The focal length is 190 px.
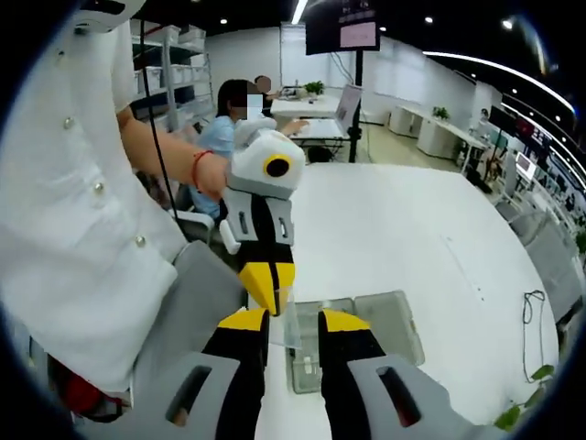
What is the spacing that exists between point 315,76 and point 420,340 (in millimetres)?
5222

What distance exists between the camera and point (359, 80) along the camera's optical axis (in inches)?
26.96

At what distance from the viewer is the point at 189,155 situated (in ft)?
0.867

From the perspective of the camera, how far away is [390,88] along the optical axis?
3.514 m

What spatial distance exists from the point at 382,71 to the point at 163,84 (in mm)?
4699

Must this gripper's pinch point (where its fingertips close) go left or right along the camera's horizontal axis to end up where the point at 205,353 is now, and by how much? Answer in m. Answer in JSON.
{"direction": "left", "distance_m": 0.039}

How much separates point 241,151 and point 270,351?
0.315 metres

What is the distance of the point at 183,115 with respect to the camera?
1792mm

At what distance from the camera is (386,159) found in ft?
8.554

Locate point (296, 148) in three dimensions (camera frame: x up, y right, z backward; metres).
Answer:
(0.075, 0.003, -0.182)

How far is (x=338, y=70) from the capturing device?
3578 mm

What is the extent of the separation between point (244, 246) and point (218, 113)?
3.187 feet

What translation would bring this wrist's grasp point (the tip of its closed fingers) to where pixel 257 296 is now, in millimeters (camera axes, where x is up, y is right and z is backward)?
(1, -34, -28)

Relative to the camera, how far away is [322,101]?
259.2 centimetres

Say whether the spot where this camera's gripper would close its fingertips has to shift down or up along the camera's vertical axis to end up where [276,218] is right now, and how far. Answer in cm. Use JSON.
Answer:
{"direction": "up", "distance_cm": 6.8}

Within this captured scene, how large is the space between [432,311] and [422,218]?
1.076 feet

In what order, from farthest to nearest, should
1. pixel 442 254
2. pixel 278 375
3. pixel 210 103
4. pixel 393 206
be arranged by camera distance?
pixel 210 103
pixel 393 206
pixel 442 254
pixel 278 375

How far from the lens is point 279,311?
0.147 m

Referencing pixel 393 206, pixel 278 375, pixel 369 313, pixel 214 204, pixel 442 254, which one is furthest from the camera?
pixel 214 204

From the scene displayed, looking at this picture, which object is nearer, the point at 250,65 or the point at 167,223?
the point at 167,223

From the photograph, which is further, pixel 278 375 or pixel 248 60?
pixel 248 60

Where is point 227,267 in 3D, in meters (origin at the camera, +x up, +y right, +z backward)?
(-0.082, -0.127, -0.353)

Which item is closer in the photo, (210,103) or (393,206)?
(393,206)

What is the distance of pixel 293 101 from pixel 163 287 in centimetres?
304.3

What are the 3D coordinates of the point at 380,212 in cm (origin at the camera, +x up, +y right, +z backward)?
(3.9, 27.0, -56.1)

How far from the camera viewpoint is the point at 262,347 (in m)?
0.073

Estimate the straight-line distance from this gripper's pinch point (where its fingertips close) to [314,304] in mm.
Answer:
210
